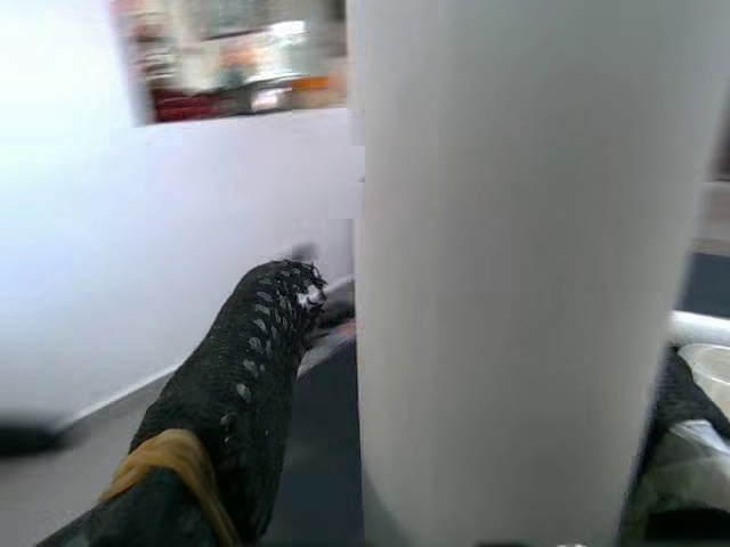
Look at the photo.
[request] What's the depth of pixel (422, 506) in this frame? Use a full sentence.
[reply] In this image, the depth of pixel (422, 506) is roughly 6.0 cm.
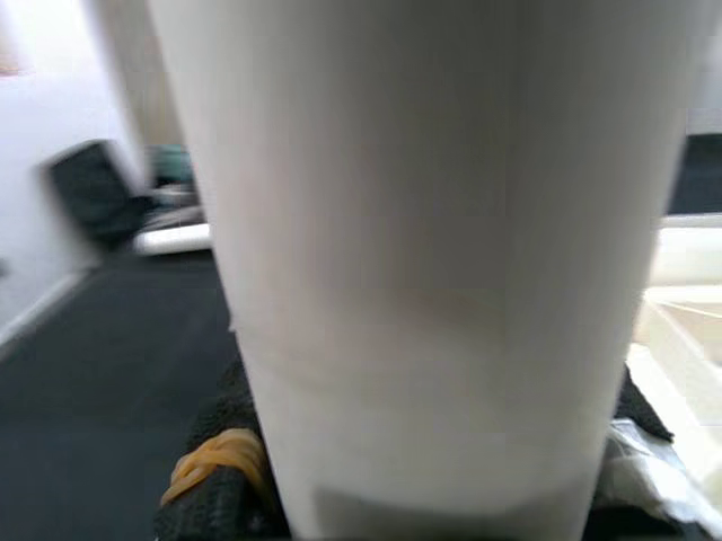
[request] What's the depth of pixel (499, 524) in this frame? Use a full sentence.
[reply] In this image, the depth of pixel (499, 524) is roughly 6.3 cm.
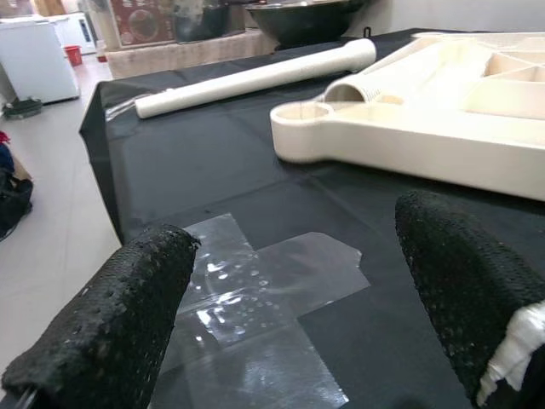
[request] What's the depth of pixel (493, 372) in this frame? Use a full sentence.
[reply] In this image, the depth of pixel (493, 372) is roughly 6.4 cm.
